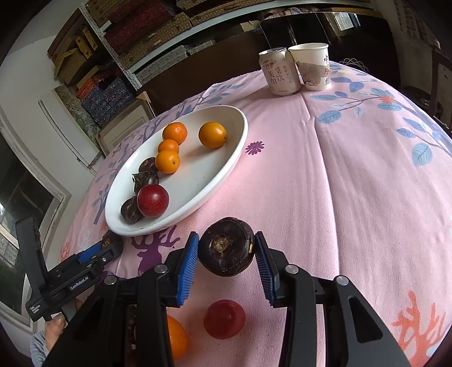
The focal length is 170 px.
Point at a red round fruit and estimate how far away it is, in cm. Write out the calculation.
Pixel: (152, 199)
Opposite edges: (153, 184), (153, 217)
Apparent size = 217 - 184 = 33 px
Physical size: about 3.6 cm
Depth = focal length * physical size / apparent size = 170 * 3.6 / 33 = 18.5 cm
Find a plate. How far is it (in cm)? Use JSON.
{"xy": [203, 170], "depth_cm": 22.3}
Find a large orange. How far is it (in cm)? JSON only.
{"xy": [175, 131], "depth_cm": 27.8}
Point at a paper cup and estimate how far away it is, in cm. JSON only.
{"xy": [311, 59], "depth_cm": 19.3}
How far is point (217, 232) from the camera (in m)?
0.11
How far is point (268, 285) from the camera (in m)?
0.07
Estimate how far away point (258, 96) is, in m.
0.31
